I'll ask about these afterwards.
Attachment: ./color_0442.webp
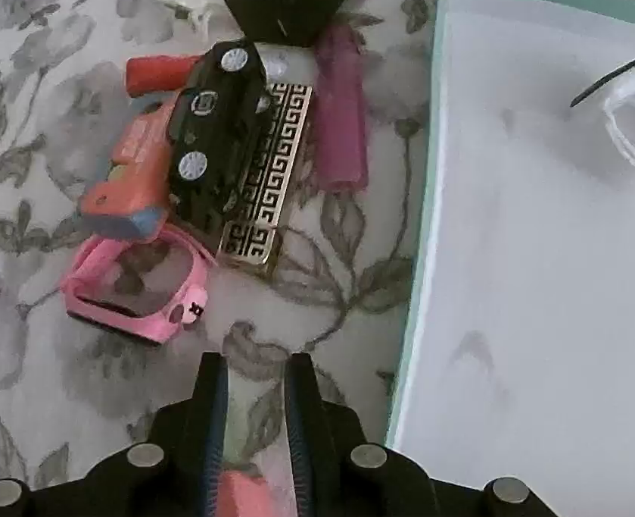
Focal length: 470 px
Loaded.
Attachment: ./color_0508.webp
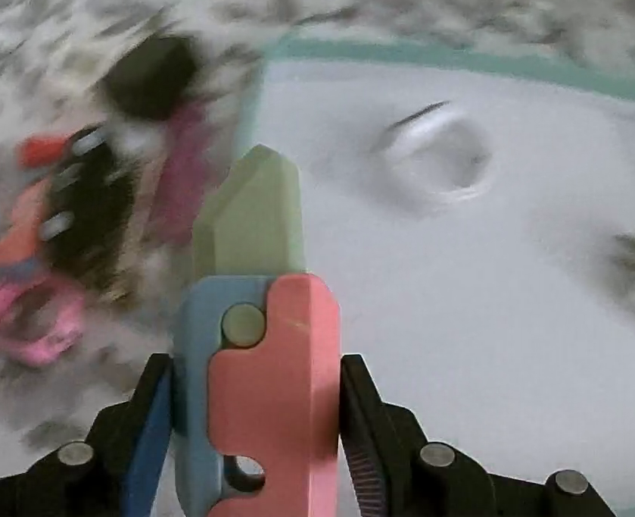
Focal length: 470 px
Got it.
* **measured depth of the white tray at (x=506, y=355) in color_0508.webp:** 7.9 in
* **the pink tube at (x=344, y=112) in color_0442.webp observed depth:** 7.4 in
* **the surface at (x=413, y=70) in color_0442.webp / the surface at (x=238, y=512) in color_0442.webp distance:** 7.6 in
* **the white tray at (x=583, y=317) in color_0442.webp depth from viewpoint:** 6.3 in
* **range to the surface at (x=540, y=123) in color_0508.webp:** 9.7 in
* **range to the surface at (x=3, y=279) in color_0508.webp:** 7.7 in
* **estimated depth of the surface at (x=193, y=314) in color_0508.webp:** 4.2 in
